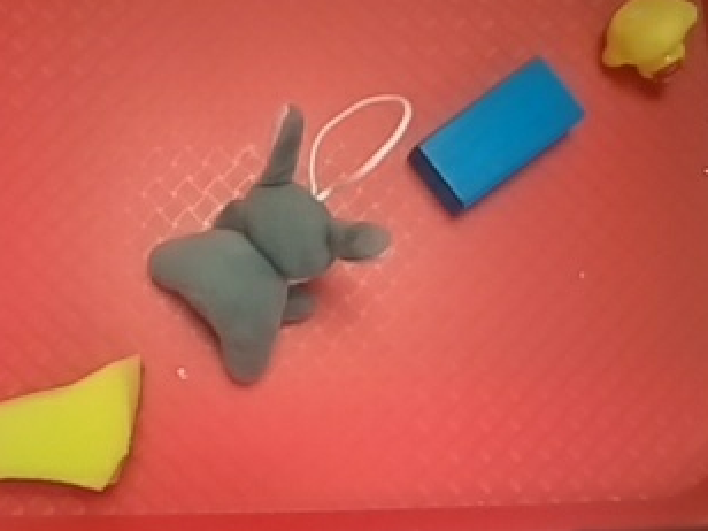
<question>Tell me which of the spot at [396, 143] and the spot at [102, 458] sits nearer to the lens.</question>
<answer>spot at [102, 458]</answer>
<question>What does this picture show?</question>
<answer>A grey plush toy with a hanging loop lies on a red textured surface, with a blue block, a small yellow toy and a yellow wedge-like piece around it.</answer>
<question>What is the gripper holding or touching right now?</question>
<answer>No gripper fingers are visible in the photo, and nothing is seen being held or touched.</answer>
<question>What's the camera-distance offset of the blue block at pixel [497, 134] beyond the yellow sponge wedge at pixel [60, 431]? In mm, please. Just the number.</question>
<answer>53</answer>
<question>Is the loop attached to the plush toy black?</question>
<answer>No, the loop on the plush toy is white or pale pink, not black.</answer>
<question>Distance, the spot at [8, 306] to the grey plush bunny at pixel [256, 265]? In mm, please. Just the number.</question>
<answer>98</answer>
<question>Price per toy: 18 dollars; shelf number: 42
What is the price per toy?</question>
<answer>The price per toy is 18 dollars.</answer>
<question>From where this photo was taken, how far away is the yellow duck at pixel [653, 33]? In mm, please. Just the number.</question>
<answer>299</answer>
